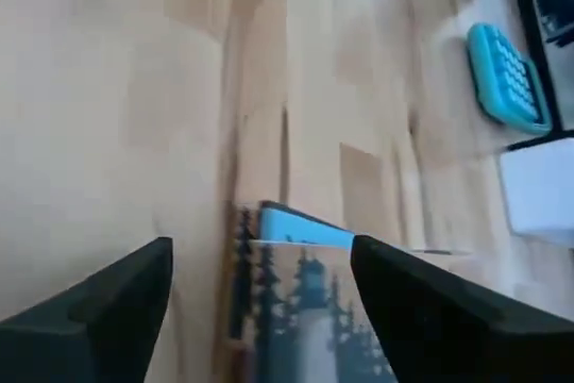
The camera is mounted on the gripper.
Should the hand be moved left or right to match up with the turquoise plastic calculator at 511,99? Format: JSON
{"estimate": "right"}
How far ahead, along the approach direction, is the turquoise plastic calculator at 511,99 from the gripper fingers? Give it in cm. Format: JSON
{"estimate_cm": 27.0}
